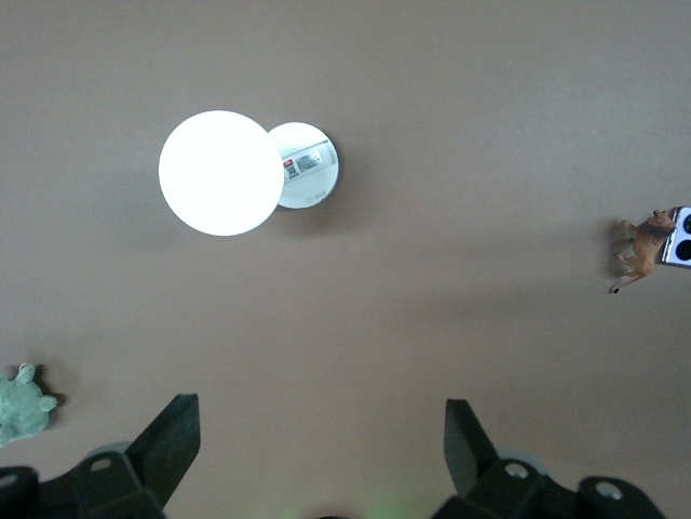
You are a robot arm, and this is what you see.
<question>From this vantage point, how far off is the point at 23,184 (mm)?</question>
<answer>615 mm</answer>
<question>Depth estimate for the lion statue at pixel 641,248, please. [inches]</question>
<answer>23.0 in</answer>
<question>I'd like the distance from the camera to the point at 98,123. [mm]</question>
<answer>602 mm</answer>
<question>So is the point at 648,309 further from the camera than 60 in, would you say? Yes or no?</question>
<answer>No</answer>
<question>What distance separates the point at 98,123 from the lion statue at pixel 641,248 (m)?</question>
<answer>0.796 m</answer>
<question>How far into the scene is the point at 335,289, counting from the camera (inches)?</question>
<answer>25.2 in</answer>
